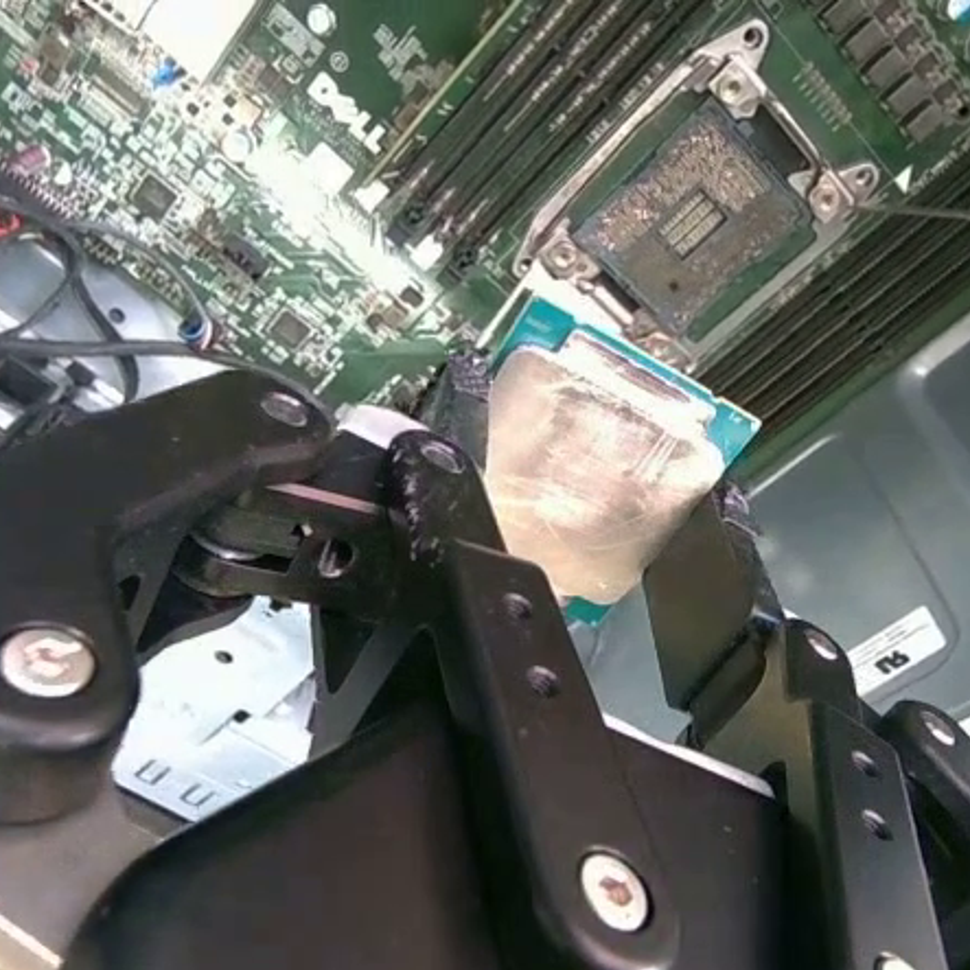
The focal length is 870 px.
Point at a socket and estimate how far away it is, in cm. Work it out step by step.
Pixel: (690, 213)
Edge pixels: (631, 295), (789, 140)
Span in the image = sqrt((789 - 631)^2 + (295 - 140)^2) = 221 px
Actual span ≈ 6.6 cm
Distance from the camera = focal length * actual span / span in the image = 870 * 6.6 / 221 = 26.0 cm
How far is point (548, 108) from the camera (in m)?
0.258
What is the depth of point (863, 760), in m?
0.095
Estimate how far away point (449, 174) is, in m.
0.269
